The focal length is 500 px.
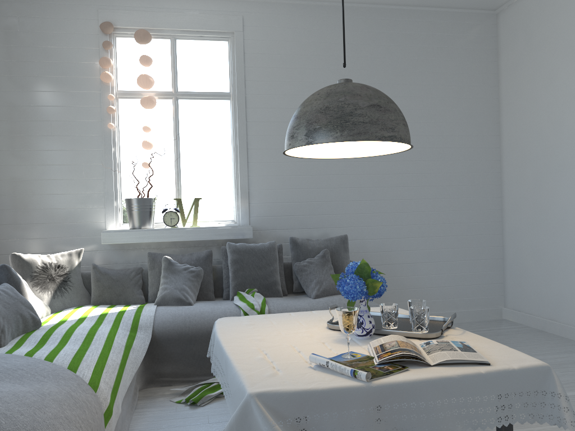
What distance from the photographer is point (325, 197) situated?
5573mm

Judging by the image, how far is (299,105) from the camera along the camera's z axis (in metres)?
5.51

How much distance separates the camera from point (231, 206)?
17.9 feet

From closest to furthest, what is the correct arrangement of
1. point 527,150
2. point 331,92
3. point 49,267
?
point 331,92, point 49,267, point 527,150

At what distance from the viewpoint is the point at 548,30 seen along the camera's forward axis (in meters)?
5.11

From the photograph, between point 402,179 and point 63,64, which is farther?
point 402,179

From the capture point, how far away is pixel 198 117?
5371mm

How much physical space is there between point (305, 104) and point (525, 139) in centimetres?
421

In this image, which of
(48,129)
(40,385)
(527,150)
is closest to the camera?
(40,385)

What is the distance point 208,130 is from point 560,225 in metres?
3.78

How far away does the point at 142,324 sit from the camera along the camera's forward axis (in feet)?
13.0

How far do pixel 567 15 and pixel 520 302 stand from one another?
304cm

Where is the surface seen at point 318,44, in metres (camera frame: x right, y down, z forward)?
(0.34, -2.00, 5.54)

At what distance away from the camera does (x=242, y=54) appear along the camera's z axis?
17.6ft

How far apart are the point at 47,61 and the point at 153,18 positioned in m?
1.15

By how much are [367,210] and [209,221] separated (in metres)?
1.78

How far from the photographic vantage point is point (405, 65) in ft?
18.8

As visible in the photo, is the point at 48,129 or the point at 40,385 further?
the point at 48,129

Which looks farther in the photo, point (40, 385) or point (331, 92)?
point (40, 385)

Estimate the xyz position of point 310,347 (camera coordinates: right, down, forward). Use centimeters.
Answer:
(10, 54, 220)

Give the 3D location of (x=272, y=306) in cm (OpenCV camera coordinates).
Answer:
(-13, 71, 432)

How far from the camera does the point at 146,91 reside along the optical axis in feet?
17.2

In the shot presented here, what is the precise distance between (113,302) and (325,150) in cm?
293
